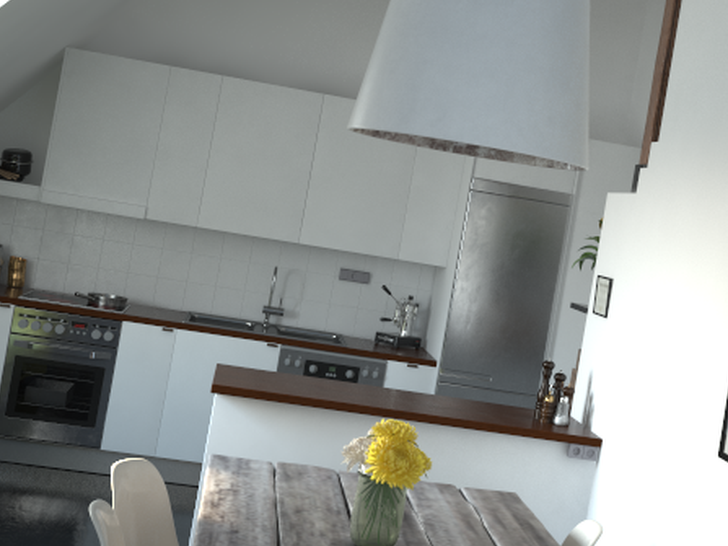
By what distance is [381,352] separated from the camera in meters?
8.50

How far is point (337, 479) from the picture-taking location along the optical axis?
5164 mm

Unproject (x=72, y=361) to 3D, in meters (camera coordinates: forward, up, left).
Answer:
(8.38, -0.48, 1.61)

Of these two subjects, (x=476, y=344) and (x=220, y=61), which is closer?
(x=476, y=344)

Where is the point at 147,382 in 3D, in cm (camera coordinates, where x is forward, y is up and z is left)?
(841, -61, 121)

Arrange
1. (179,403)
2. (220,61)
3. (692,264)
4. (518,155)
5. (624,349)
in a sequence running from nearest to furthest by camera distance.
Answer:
(518,155) → (692,264) → (624,349) → (179,403) → (220,61)

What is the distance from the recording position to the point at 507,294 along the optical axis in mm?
8504

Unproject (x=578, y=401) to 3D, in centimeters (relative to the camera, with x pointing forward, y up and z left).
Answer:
(678, -61, -101)

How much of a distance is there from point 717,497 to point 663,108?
7.26 ft

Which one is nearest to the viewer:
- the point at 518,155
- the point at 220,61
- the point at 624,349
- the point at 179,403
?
the point at 518,155

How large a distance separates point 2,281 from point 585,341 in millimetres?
3924

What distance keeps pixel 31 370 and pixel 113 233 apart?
43.6 inches

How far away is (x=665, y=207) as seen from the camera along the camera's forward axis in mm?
5822

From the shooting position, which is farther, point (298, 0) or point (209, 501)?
point (298, 0)

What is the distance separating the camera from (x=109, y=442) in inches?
332

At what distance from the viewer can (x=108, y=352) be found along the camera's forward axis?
8.39m

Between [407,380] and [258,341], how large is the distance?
89cm

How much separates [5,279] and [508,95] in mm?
5865

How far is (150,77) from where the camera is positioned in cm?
859

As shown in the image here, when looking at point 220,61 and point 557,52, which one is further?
point 220,61

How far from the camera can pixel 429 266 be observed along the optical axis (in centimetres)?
924

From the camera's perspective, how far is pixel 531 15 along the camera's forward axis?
3.82 metres

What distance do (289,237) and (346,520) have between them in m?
4.33
